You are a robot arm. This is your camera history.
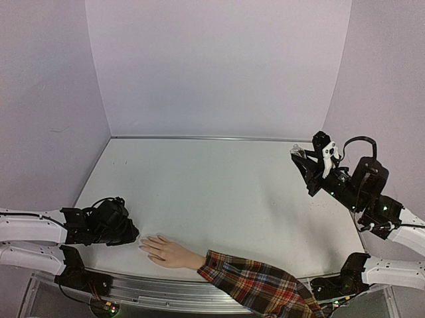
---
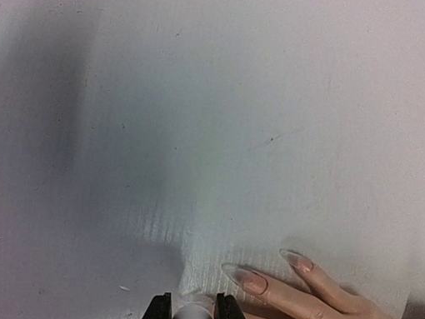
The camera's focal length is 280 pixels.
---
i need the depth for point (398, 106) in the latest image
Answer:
Approx. 0.212 m
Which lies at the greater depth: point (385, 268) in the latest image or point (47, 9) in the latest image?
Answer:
Point (385, 268) in the latest image
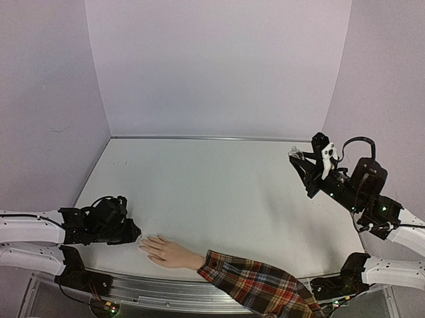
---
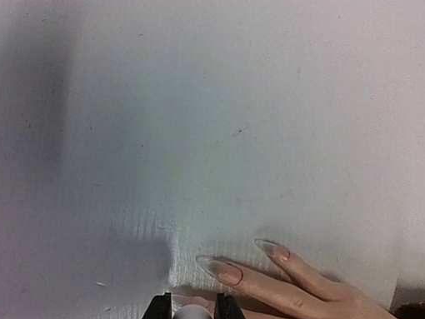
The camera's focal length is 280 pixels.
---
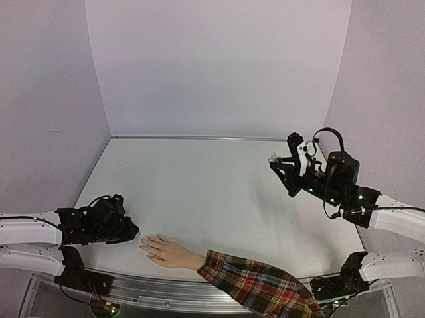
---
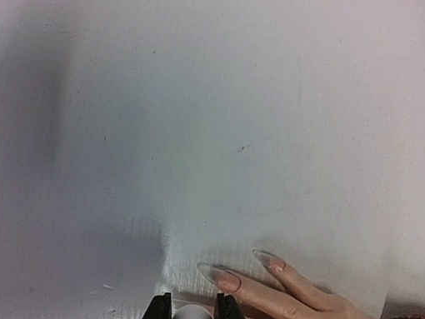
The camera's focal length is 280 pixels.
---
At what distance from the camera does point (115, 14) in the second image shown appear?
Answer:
Approx. 0.122 m
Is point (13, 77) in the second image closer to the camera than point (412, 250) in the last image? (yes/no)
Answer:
Yes
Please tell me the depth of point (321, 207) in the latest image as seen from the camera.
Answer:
Approx. 0.188 m
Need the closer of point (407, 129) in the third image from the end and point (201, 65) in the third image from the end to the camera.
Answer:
Point (201, 65) in the third image from the end
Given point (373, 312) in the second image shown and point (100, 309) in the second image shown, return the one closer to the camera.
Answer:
Point (100, 309) in the second image shown
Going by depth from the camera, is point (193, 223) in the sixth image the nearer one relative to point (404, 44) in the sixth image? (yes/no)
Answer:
Yes
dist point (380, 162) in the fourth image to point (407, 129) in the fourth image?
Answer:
Approx. 0.070 m
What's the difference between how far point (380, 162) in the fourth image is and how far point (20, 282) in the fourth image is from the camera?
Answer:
Approx. 0.112 m
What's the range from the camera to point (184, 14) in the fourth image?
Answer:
Approx. 0.147 m
